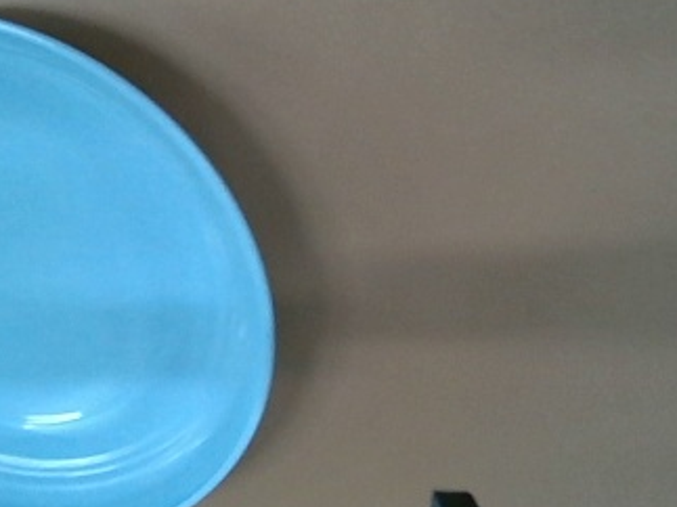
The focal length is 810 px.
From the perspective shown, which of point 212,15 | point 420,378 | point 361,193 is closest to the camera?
point 212,15

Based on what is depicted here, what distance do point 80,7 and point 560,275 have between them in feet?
0.555

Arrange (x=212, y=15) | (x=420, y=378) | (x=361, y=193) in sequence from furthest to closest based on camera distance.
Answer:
(x=420, y=378)
(x=361, y=193)
(x=212, y=15)

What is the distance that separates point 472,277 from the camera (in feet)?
0.868

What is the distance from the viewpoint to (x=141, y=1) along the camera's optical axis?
0.759 ft

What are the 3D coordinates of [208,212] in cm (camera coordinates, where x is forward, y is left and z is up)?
(24.9, 4.1, 1.3)

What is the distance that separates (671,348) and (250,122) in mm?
152

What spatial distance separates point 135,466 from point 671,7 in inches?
9.04

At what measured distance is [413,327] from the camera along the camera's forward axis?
0.274 metres

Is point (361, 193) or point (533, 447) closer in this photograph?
point (361, 193)

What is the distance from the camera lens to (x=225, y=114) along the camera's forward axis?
245 millimetres

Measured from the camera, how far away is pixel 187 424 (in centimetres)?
28.5

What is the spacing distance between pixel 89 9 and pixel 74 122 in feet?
0.113

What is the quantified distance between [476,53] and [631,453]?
0.150m

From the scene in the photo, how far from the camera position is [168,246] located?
25.8 cm

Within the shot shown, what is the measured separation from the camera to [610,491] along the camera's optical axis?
0.977 feet

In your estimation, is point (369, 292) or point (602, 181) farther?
point (369, 292)

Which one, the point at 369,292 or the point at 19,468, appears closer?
the point at 369,292

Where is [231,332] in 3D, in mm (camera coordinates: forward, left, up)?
(266, 36, -26)

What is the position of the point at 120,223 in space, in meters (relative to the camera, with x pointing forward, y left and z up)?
(0.257, 0.071, 0.010)

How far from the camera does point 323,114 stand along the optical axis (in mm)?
244

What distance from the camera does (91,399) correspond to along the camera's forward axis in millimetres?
288

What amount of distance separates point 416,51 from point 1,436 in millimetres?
206
